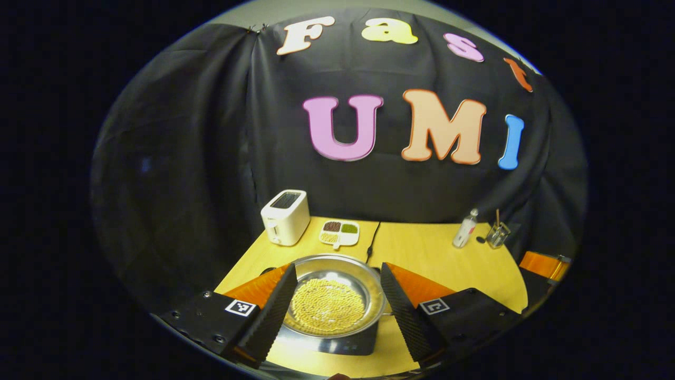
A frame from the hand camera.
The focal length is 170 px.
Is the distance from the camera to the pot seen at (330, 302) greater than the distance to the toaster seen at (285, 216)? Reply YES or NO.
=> NO.
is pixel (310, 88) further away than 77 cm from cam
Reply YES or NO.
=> NO.
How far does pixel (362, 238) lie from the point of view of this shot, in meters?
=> 0.620 m.
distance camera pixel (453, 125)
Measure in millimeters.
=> 491 mm.
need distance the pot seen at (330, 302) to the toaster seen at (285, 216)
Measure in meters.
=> 0.330 m.
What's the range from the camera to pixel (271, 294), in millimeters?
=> 80 mm.
